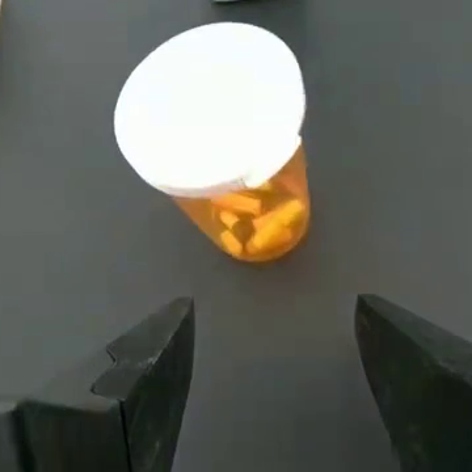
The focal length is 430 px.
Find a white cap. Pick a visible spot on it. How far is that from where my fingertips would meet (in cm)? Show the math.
Where the fingertips would meet: pixel (275, 310), depth ~ 10.9 cm
White cap: pixel (210, 106), depth ~ 10.0 cm
Forward = object depth - fingertip depth = 10.0 - 10.9 = -0.9 cm
Right of the fingertips ~ -1.6 cm
Down from the fingertips ~ -4.9 cm
Distance = sqrt(forward**2 + right**2 + down**2) = sqrt((-0.9)**2 + (-1.6)**2 + (-4.9)**2) = 5.2 cm
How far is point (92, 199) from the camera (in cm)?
18.1
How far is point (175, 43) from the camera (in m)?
0.111
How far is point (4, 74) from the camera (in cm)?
22.5
